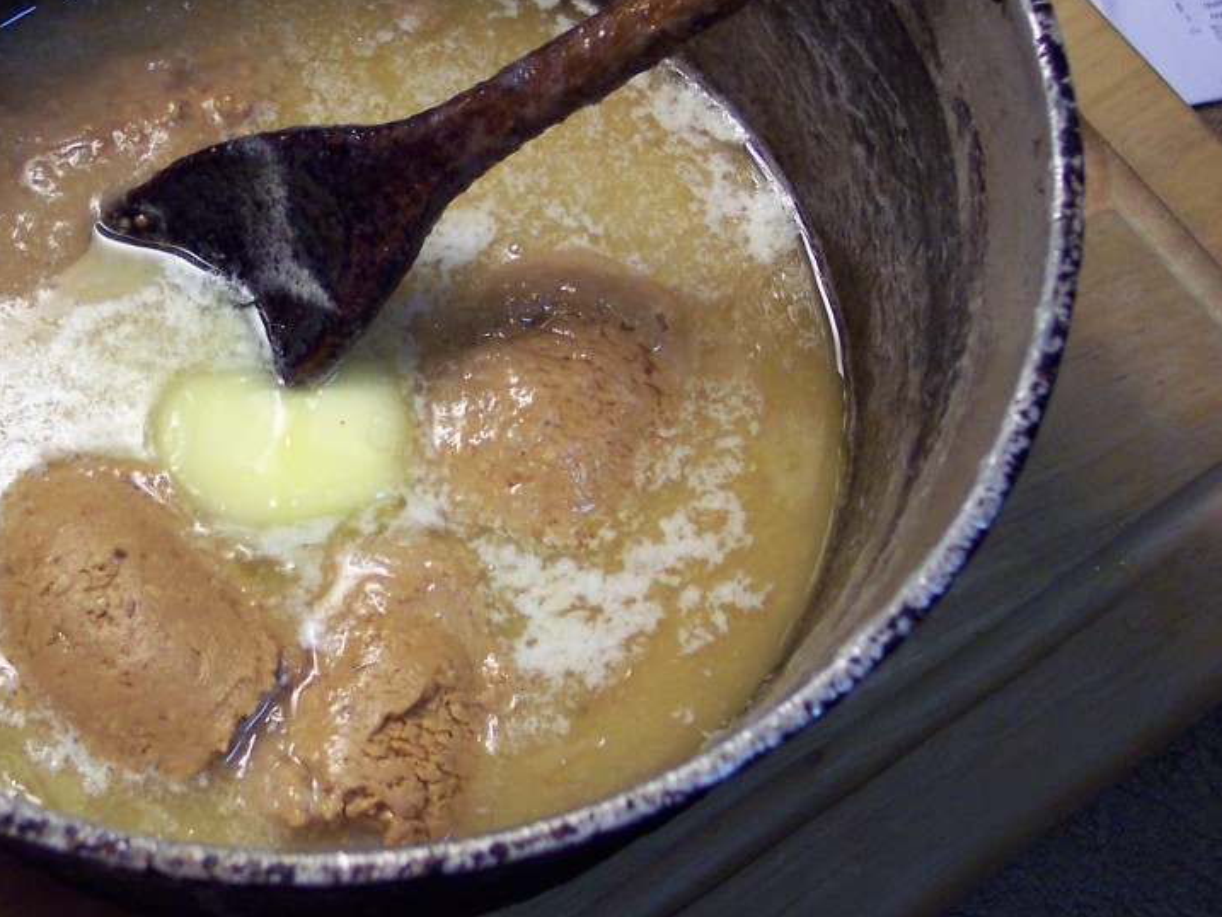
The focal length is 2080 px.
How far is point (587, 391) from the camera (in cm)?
35.9
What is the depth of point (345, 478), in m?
0.359
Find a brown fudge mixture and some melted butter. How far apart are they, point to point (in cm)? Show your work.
Brown fudge mixture: pixel (123, 616), depth ≈ 33.2 cm
Melted butter: pixel (164, 319), depth ≈ 37.4 cm
Offset across the image ≈ 4.8 cm
Depth offset = 37.4 - 33.2 = 4.2 cm
Straight-line distance = √(offset across the image² + depth offset²) = √(4.8² + 4.2²) = 6.4 cm
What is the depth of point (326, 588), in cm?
34.9
